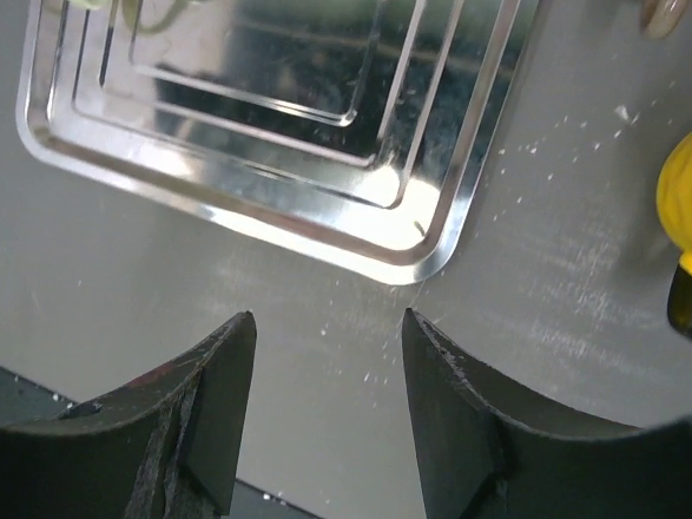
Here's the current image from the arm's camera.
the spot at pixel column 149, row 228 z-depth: 34.4 cm
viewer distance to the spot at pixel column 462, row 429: 8.2 cm
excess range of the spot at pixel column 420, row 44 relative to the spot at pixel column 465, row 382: 18.6 cm
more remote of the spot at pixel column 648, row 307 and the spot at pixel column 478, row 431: the spot at pixel column 648, row 307
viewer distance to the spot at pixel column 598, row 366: 27.1 cm
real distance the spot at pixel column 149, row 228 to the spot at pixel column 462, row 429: 31.6 cm
